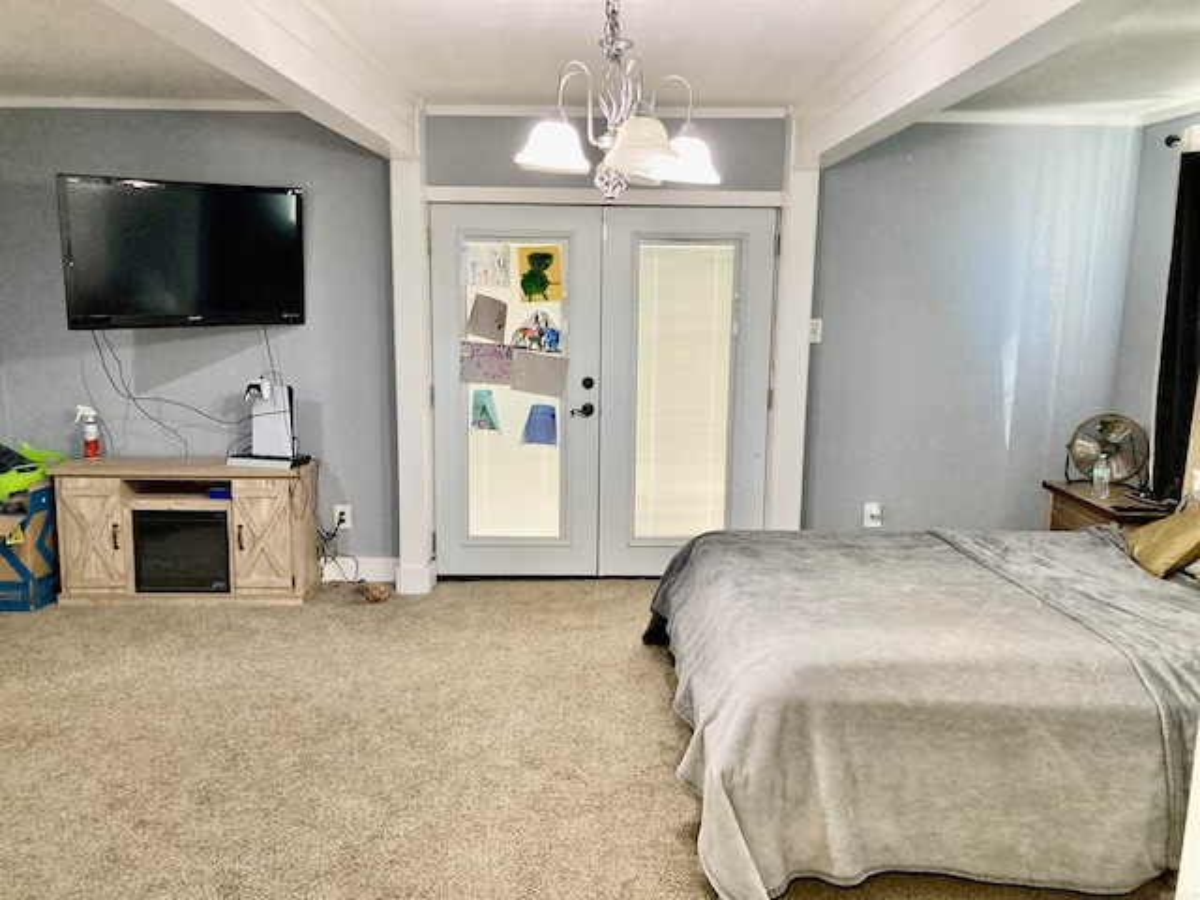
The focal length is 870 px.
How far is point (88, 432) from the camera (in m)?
4.31
